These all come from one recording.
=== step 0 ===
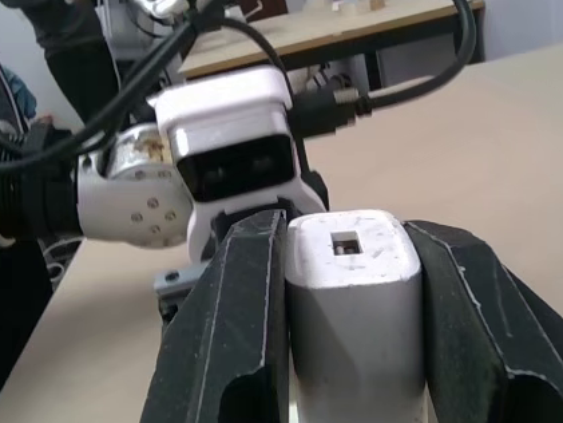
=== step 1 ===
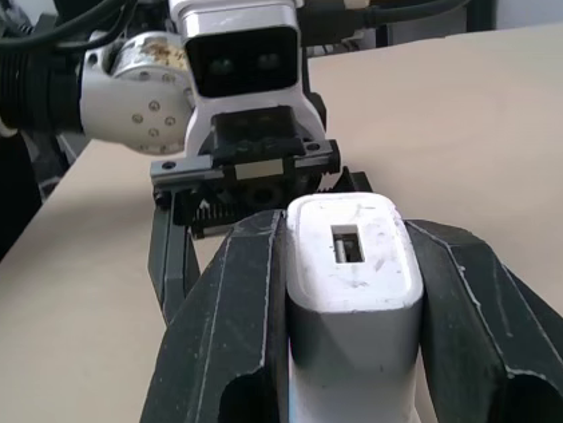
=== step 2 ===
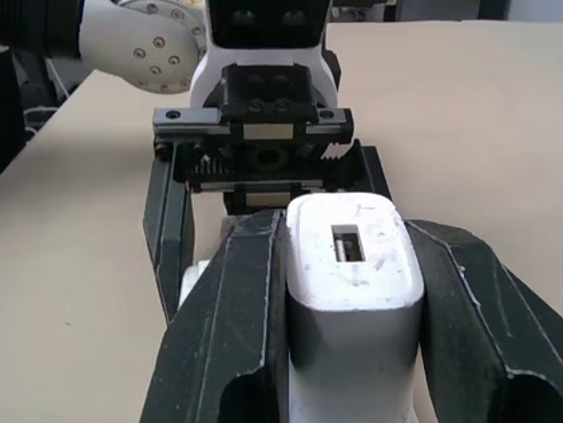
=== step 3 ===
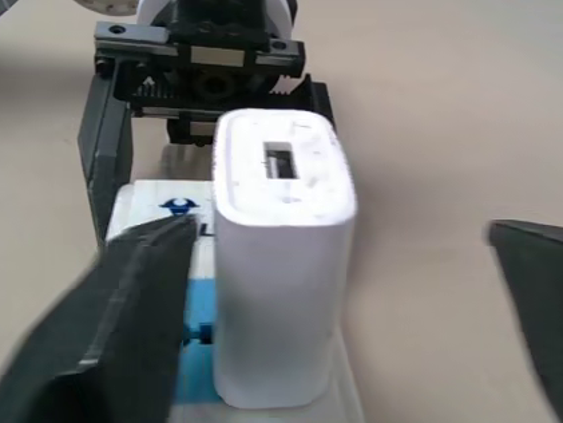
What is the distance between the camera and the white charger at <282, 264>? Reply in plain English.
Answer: Looking through the camera, the white charger at <282, 264> is about 9.6cm away.
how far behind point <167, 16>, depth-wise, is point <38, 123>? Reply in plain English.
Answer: How much farther point <38, 123> is than point <167, 16> from the camera: 4.7cm.
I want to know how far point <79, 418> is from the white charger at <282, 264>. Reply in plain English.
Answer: Taking depth into account, point <79, 418> and the white charger at <282, 264> are 4.2cm apart.
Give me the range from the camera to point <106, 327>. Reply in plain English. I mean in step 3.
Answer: Point <106, 327> appears at a camera distance of 6.6cm.
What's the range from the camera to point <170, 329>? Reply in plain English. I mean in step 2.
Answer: The image puts point <170, 329> at a depth of 6.6cm.
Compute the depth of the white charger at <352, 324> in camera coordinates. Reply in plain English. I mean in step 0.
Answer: The white charger at <352, 324> is at a depth of 8.1cm.
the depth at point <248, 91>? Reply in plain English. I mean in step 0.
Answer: The camera is separated from point <248, 91> by 18.6cm.
